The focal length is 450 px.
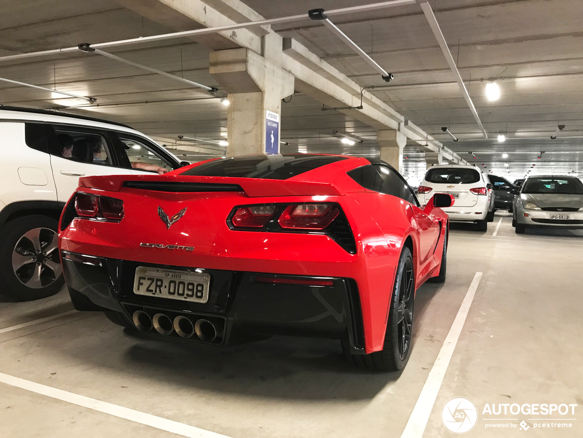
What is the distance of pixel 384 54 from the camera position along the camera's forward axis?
10.2 m

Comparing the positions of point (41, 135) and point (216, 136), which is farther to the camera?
point (216, 136)

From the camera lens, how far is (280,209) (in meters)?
1.99

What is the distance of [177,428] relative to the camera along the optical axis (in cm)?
183

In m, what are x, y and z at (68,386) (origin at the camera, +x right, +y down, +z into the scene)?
(-1.09, 0.82, 2.19)

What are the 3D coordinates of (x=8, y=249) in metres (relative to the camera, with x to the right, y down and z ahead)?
(-2.24, 0.24, 3.53)

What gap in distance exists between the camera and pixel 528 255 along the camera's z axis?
274 inches

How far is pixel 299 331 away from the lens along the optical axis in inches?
77.6

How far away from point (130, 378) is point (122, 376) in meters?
0.06

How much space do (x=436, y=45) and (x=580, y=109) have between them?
9.86m

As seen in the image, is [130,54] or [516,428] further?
[130,54]

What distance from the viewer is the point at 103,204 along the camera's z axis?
2.32 metres

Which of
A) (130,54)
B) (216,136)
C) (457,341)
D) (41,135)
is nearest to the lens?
(457,341)

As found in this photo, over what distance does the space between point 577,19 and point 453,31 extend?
6.88ft

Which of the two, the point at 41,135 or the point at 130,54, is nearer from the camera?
the point at 41,135

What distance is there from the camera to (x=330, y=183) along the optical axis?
6.94ft

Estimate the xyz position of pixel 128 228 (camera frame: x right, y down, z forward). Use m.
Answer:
(-0.79, 0.05, 2.15)

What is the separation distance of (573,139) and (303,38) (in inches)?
784

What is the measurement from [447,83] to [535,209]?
483 cm

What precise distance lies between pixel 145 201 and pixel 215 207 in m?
0.38

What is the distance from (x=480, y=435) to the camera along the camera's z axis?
6.11 feet

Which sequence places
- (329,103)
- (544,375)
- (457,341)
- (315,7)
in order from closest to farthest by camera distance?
1. (544,375)
2. (457,341)
3. (315,7)
4. (329,103)

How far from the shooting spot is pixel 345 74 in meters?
12.2
